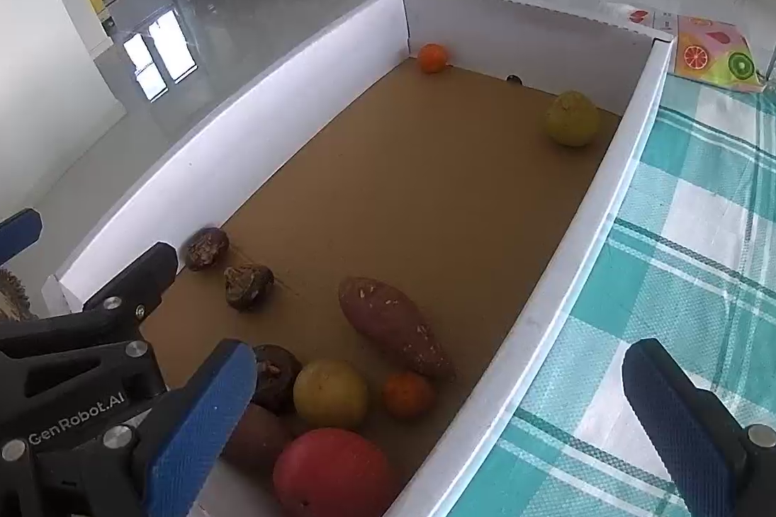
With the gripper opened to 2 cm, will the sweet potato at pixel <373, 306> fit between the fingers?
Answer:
nope
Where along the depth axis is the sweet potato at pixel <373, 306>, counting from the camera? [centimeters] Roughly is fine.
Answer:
Approximately 27 cm.
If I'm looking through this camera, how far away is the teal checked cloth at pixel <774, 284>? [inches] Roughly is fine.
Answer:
Looks like 11 in.
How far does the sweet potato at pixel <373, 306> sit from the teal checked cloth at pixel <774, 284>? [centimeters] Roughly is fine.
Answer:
The distance is about 32 cm.
